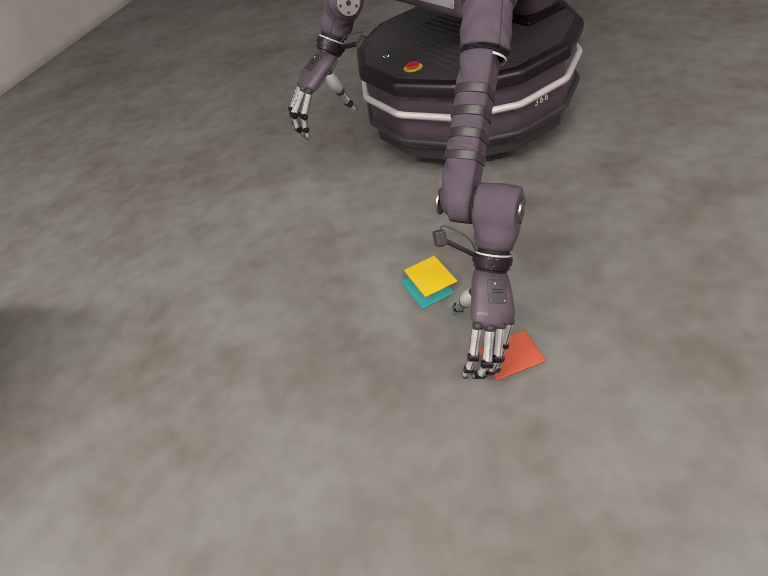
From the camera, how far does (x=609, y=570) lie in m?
0.69

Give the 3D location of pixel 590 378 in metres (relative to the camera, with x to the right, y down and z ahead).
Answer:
(0.358, 0.157, 0.891)

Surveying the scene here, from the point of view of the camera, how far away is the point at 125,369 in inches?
43.96

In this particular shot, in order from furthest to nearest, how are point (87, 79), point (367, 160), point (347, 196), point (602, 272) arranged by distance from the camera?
1. point (87, 79)
2. point (367, 160)
3. point (347, 196)
4. point (602, 272)

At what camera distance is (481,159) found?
0.84 metres

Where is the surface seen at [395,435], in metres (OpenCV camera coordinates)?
(0.020, 0.255, 0.887)

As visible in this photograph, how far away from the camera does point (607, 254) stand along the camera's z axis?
1081mm

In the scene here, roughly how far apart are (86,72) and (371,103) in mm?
1964

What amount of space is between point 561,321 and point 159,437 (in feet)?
2.62

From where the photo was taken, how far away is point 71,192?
1.73 meters

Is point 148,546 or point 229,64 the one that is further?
point 229,64

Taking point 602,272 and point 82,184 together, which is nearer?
point 602,272

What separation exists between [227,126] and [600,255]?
137.4 centimetres

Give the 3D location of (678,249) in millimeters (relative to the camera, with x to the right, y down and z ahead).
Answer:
(604, -79, 1054)

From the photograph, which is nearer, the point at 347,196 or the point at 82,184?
the point at 347,196

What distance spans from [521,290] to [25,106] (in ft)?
8.29

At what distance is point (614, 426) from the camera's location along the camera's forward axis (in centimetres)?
82.5

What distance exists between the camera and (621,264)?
1.05 meters

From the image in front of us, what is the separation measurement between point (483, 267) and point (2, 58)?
9.692 feet

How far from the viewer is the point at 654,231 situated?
1.10 m

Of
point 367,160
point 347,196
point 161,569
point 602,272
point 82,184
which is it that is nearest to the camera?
point 161,569

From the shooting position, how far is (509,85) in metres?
1.20

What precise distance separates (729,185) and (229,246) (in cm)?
120.4
